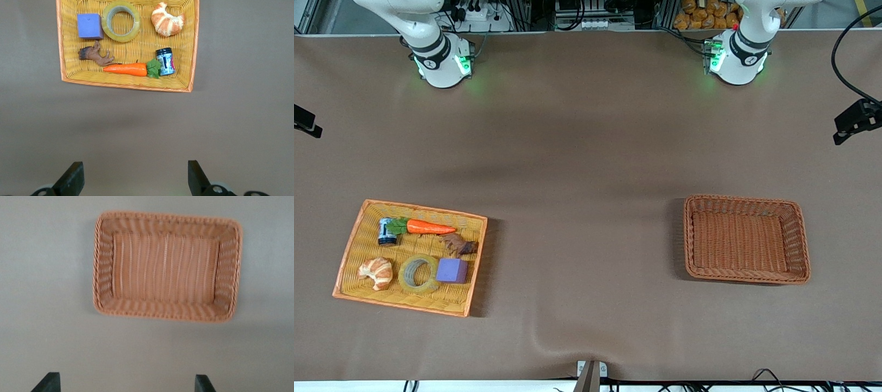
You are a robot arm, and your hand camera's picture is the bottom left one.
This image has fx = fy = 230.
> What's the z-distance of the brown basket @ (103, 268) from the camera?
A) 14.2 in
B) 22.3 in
B
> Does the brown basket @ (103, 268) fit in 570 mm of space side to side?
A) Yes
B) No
A
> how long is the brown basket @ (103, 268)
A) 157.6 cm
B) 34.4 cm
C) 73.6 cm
B
